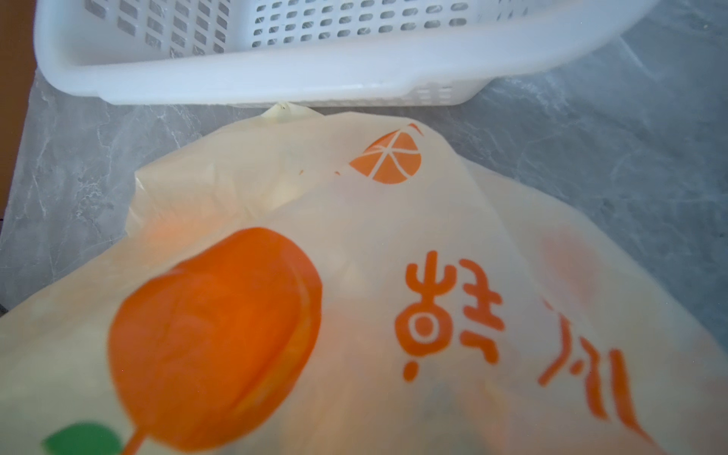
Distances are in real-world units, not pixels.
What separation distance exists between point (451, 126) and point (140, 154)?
0.981ft

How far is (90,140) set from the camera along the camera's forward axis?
0.290m

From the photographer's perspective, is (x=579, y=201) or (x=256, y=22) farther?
(x=256, y=22)

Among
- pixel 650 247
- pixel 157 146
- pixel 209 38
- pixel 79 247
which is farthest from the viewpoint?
pixel 79 247

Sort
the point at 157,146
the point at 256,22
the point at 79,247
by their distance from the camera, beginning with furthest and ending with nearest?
the point at 79,247, the point at 157,146, the point at 256,22

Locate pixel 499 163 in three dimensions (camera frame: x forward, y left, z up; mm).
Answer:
(158, -90, 33)

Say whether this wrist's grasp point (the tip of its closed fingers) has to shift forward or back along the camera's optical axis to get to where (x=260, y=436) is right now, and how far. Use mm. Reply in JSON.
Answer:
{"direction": "back", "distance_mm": 33}

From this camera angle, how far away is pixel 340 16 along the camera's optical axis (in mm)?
190

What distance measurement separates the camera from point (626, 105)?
0.140 metres

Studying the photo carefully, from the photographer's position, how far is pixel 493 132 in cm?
16.0

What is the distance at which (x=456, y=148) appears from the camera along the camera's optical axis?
0.167 meters

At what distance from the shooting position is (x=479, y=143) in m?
0.162

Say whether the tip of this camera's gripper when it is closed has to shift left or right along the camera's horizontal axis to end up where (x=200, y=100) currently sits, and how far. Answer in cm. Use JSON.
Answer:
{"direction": "left", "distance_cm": 6.0}

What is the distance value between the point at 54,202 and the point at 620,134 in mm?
536

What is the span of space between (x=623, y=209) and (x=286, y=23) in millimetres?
255

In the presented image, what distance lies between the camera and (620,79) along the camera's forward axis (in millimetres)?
142

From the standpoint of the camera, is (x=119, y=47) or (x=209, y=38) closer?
(x=119, y=47)

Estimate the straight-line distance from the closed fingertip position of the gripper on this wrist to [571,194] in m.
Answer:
0.150

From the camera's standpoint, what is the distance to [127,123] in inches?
10.63

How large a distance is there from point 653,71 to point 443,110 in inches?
4.23

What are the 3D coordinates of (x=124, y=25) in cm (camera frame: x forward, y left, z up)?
(15.1, 13.7, 10.8)

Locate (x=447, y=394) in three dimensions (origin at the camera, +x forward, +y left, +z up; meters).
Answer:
(0.060, -0.022, -0.039)

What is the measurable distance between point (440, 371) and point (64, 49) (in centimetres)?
22.0

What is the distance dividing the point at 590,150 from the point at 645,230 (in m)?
0.048

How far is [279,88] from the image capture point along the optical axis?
0.288 feet

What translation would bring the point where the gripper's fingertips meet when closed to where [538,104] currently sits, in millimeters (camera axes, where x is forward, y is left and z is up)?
(59, -111, 115)

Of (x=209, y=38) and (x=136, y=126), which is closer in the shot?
(x=209, y=38)
